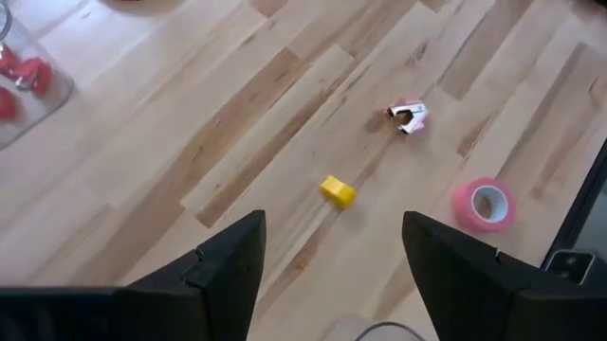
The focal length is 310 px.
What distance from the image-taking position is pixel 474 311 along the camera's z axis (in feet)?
0.216

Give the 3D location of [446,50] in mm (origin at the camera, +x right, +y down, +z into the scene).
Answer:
(194, -169, 421)

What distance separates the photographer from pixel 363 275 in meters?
0.330

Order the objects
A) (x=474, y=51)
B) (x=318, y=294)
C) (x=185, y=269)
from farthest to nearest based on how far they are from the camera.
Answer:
1. (x=474, y=51)
2. (x=318, y=294)
3. (x=185, y=269)

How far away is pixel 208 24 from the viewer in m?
0.395

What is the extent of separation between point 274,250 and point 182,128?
175 millimetres

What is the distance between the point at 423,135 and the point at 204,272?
0.367m

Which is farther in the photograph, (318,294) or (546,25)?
(546,25)

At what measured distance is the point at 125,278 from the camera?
306 mm

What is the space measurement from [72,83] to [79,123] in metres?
0.053

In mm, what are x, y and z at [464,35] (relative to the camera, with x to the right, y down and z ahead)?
(225, -195, 431)

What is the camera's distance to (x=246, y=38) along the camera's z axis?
39.4cm

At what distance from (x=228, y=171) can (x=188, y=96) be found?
10.7 centimetres

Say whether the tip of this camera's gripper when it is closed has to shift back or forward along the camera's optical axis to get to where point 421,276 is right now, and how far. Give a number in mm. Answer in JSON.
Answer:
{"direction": "back", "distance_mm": 21}

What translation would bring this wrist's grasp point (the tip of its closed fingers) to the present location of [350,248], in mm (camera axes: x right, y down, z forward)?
(39, 63, 226)

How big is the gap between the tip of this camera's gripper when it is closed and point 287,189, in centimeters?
23.9

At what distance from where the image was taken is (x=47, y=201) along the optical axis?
319mm

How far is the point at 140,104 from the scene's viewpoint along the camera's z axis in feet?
1.170

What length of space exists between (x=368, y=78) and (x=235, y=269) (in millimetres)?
369

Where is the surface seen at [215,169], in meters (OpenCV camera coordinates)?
(-0.101, -0.005, 0.345)

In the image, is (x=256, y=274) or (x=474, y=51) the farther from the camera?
(x=474, y=51)

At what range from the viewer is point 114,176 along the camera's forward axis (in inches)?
13.07

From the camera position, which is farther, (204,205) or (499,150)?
(499,150)

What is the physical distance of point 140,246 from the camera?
0.316 meters

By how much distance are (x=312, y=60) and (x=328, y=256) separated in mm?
245

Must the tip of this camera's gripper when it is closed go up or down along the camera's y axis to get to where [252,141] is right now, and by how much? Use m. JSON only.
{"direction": "up", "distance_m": 0.056}

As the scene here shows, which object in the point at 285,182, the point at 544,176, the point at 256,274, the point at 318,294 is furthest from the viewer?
the point at 544,176
